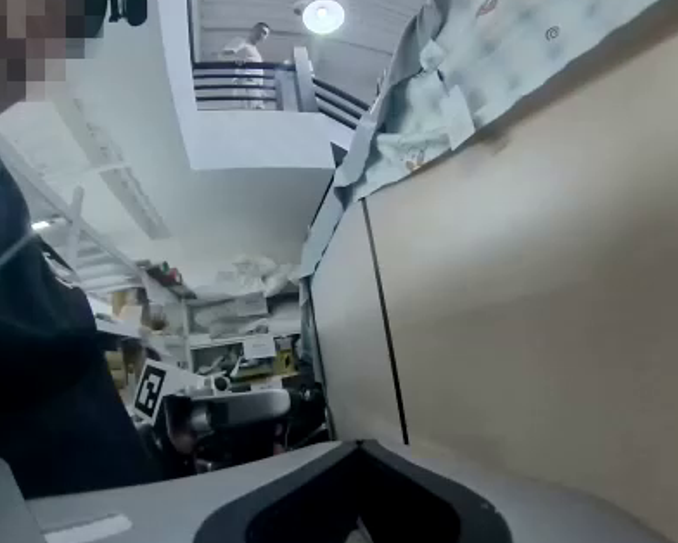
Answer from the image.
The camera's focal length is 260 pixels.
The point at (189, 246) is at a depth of 2548 mm.
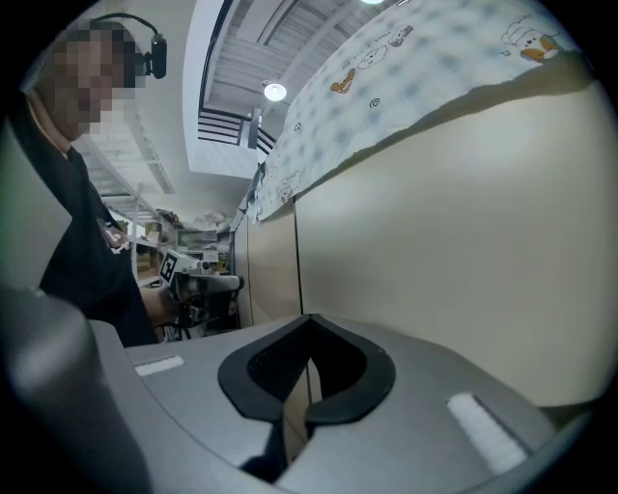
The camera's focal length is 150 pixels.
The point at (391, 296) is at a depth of 200 mm.
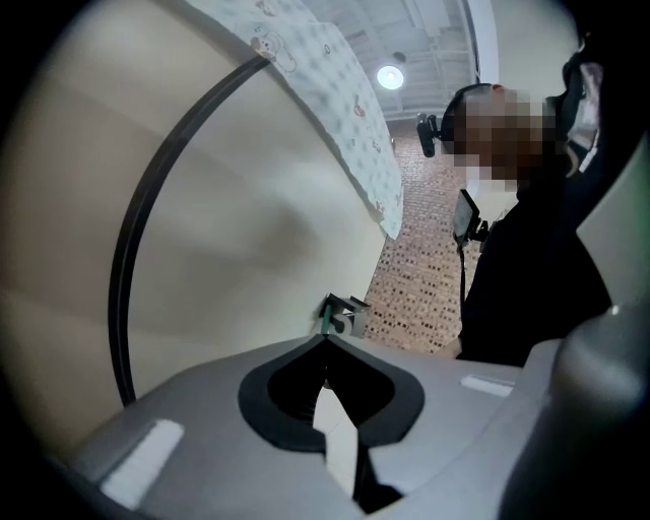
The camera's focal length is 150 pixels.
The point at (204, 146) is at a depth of 158 mm.
